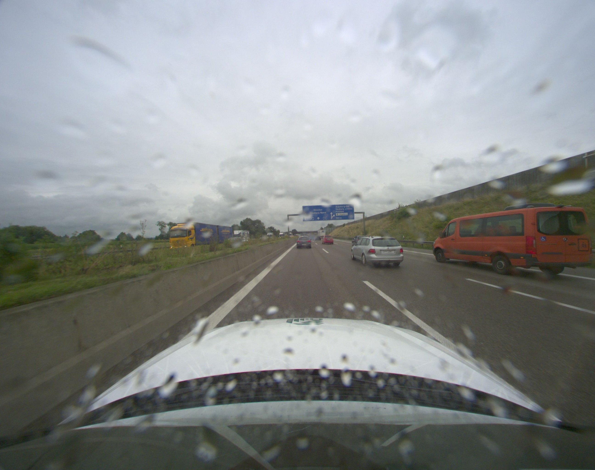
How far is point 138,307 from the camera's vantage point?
3254mm

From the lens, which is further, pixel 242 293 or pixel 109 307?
pixel 242 293

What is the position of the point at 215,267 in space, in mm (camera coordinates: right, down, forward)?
(-2356, 904, 6106)

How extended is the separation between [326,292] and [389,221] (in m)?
56.1

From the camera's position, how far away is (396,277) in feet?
25.9

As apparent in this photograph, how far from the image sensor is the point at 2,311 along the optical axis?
192 centimetres

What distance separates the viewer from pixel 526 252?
7252 mm

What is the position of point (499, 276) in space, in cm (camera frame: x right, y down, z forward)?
(695, 147, 781)

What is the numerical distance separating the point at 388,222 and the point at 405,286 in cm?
5334

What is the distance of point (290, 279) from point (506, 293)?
594 centimetres

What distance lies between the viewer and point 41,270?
3.86m

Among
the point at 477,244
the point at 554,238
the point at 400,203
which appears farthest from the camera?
the point at 400,203

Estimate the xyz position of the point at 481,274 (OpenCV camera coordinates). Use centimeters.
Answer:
(661, 147, 820)

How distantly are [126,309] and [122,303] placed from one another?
0.10m

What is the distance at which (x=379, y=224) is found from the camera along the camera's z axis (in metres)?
63.9

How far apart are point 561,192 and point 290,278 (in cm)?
2651

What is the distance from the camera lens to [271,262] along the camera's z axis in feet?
41.4

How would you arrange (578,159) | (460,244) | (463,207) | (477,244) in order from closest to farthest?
(477,244) → (460,244) → (578,159) → (463,207)

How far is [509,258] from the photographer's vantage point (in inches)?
310

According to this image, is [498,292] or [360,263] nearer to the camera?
[498,292]

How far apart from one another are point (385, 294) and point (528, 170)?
31.5 metres

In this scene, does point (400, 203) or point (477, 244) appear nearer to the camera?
point (477, 244)

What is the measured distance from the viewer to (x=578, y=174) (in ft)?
67.2
